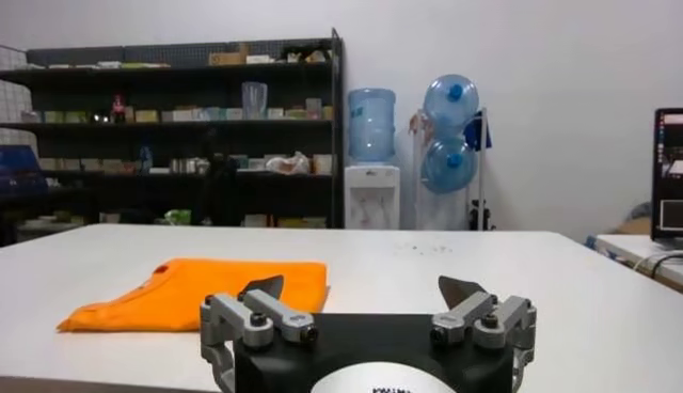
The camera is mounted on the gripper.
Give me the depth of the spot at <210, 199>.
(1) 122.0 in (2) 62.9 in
(2) 62.9 in
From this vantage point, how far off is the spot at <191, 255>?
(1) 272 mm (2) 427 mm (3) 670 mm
(3) 670 mm
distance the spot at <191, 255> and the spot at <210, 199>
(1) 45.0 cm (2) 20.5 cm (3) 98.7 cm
(3) 98.7 cm
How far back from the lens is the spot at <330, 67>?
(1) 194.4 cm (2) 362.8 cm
(1) 194.4 cm
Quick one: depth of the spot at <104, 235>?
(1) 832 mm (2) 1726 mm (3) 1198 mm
(1) 832 mm
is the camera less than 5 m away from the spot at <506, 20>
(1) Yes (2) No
(1) Yes
